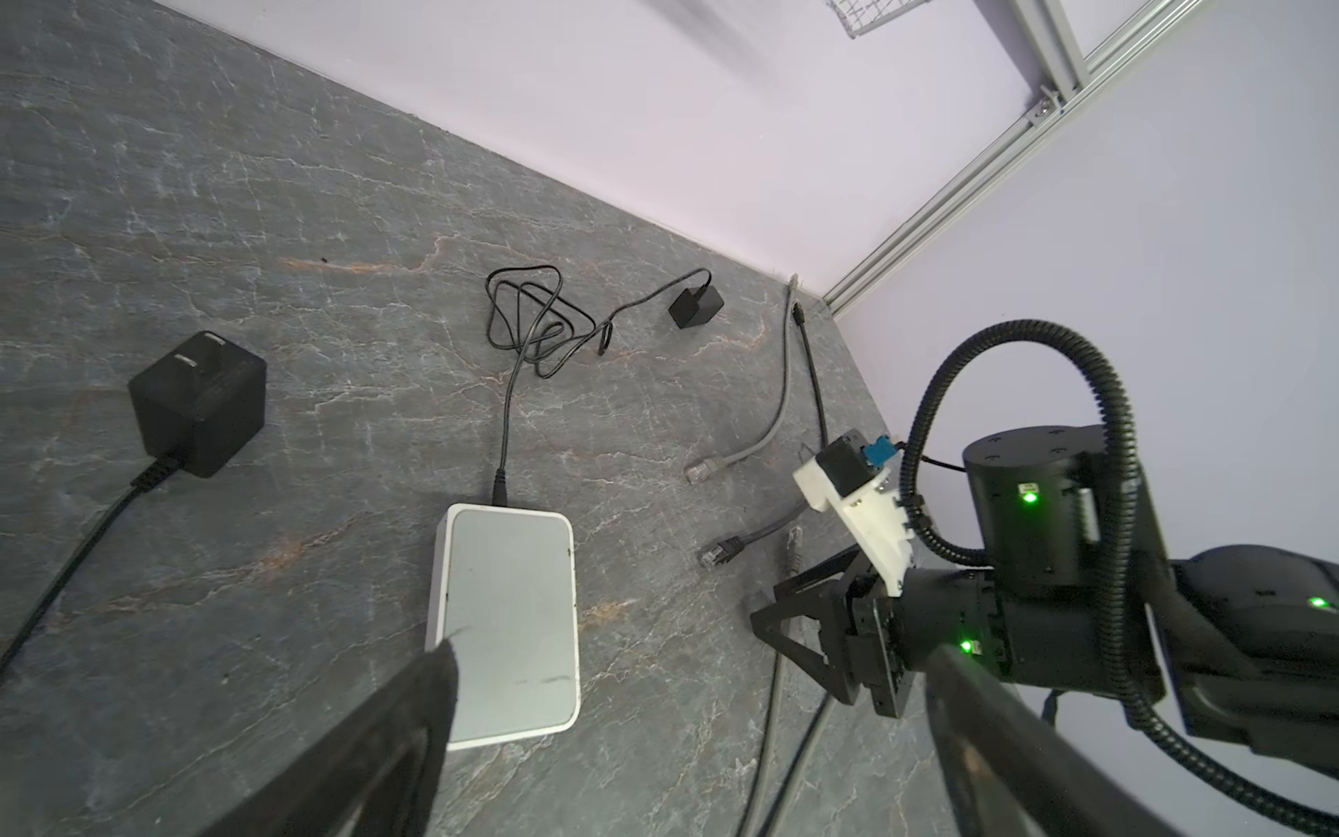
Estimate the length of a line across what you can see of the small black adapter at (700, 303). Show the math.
True size ~ 5.5 cm
Opposite edges: (674, 320), (718, 292)
Size in pixels = sqrt((718 - 674)**2 + (320 - 292)**2) = 52 px
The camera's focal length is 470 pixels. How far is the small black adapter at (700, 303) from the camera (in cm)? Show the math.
Depth = focal length * true size / size in pixels = 470 * 5.5 / 52 = 49.7 cm
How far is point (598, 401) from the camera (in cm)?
37.6
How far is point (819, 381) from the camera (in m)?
0.638
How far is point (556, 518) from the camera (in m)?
0.278
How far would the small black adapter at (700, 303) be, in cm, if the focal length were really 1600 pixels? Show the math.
Depth = focal length * true size / size in pixels = 1600 * 5.5 / 52 = 169.2 cm
